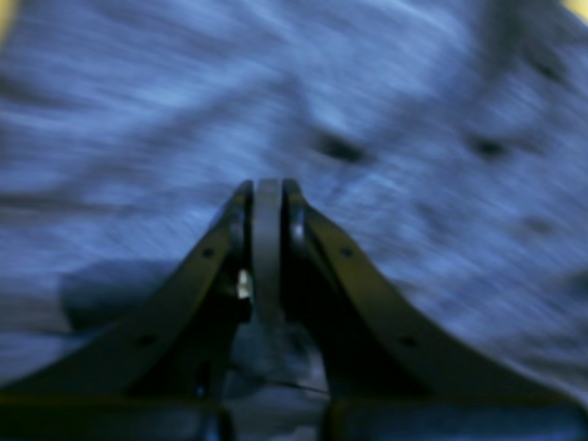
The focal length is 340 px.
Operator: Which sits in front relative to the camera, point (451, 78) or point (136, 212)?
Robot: Pretty sure it's point (136, 212).
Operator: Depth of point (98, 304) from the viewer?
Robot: The camera is 12.8 cm from point (98, 304).
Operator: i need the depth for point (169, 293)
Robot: 7.0 cm from the camera.
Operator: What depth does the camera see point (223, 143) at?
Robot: Somewhere near 13.7 cm.
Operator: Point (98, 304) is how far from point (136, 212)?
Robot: Around 3.8 cm.
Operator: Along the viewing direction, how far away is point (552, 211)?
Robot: Its depth is about 17.6 cm.
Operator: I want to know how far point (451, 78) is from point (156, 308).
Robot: roughly 16.0 cm
